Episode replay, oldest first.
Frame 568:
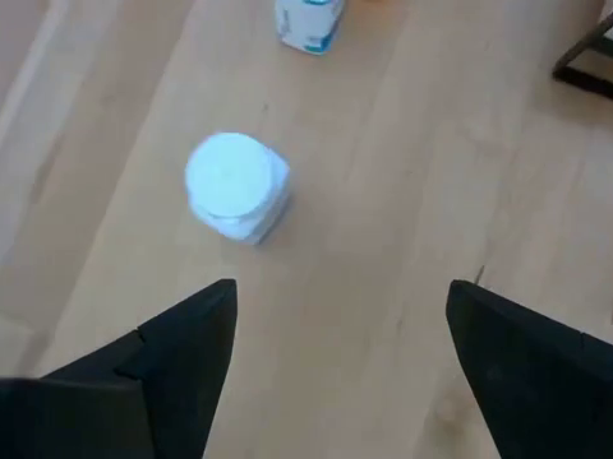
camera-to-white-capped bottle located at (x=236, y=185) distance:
18.4 cm
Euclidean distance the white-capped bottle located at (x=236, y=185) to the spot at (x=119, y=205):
12.3 cm
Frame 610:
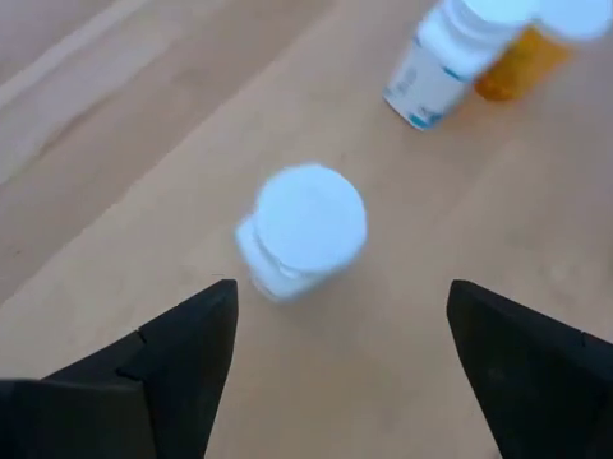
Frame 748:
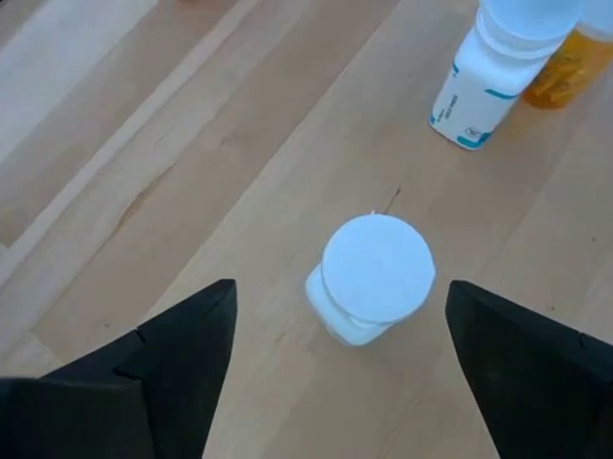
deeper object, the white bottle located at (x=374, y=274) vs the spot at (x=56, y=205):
the spot at (x=56, y=205)
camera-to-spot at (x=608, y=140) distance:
24.6 cm
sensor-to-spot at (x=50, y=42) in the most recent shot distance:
28.5 cm
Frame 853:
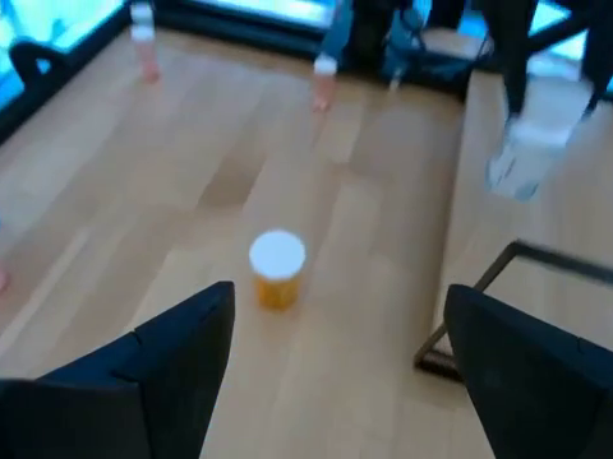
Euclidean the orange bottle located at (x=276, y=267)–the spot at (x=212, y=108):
29.6 cm
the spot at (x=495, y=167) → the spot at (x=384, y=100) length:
30.2 cm
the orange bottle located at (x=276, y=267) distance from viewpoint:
32.5 cm
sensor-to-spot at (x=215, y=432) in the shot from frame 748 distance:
20.7 cm
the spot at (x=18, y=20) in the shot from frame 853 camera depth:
215.4 cm
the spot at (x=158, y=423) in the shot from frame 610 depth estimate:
6.4 cm
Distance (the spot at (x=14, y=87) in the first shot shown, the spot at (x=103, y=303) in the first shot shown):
16.0 cm
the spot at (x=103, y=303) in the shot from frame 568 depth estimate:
26.0 cm
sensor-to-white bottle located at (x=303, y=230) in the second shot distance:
14.3 cm
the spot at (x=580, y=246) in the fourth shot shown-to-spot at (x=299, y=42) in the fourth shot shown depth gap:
23.2 cm
